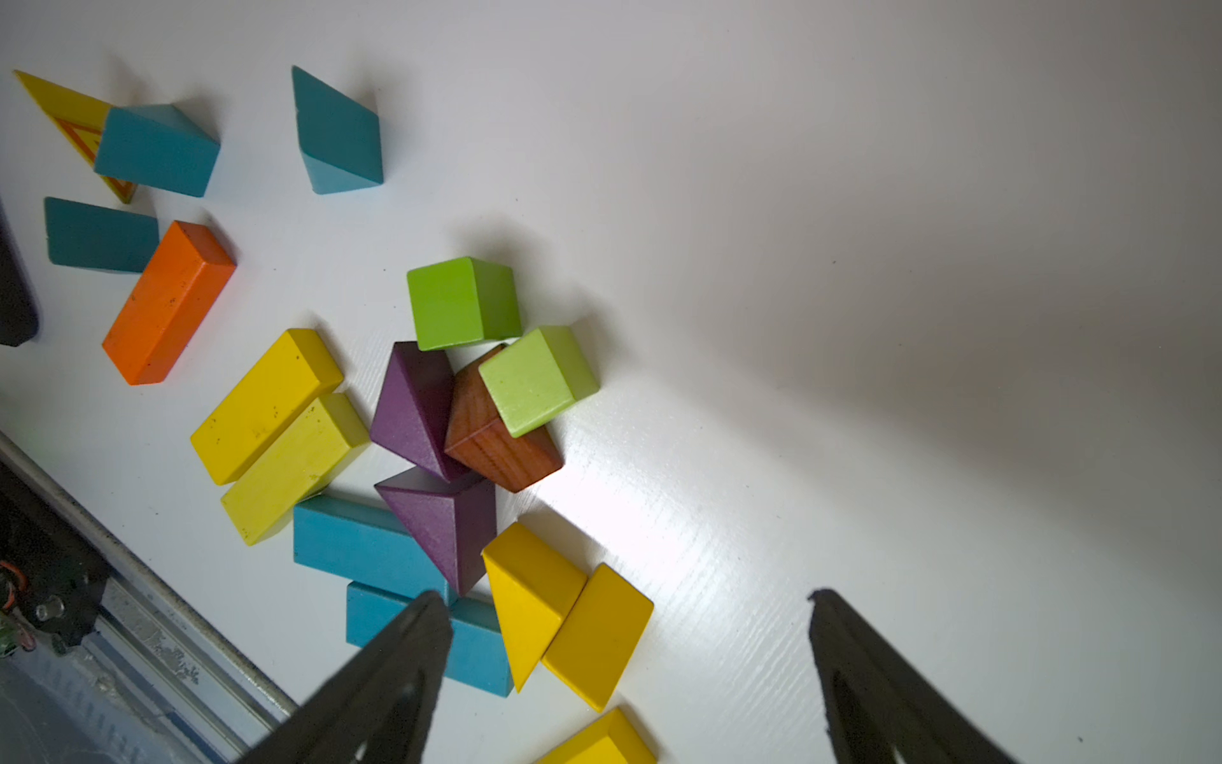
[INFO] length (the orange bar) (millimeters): 91
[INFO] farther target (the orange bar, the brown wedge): orange bar
